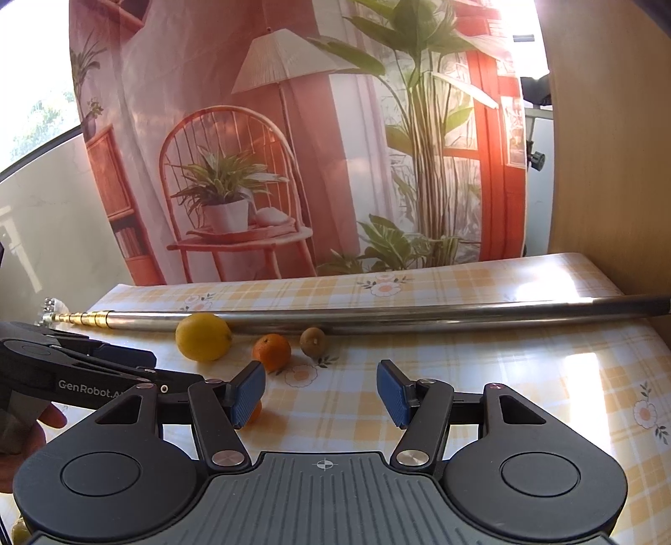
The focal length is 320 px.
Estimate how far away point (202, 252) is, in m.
0.865
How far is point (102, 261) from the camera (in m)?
1.130
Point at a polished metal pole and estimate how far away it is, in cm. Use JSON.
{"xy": [434, 318], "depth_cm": 28.9}
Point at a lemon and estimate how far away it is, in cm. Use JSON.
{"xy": [204, 337], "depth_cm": 30.5}
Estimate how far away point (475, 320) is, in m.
0.277
